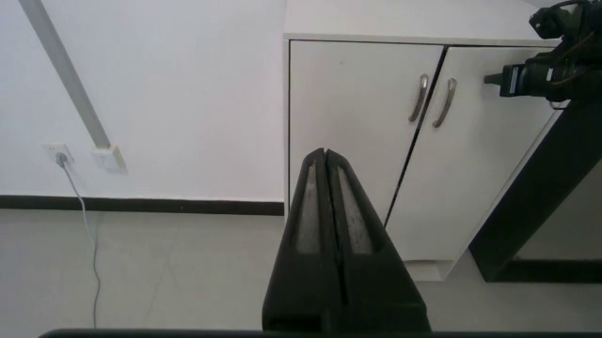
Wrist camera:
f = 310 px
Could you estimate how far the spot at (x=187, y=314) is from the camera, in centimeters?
Approximately 99.8 cm.
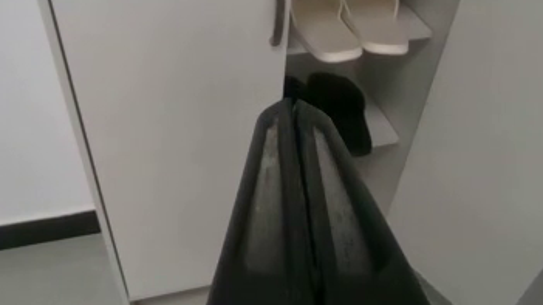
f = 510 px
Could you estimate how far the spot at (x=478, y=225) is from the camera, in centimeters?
Approximately 87.6 cm.
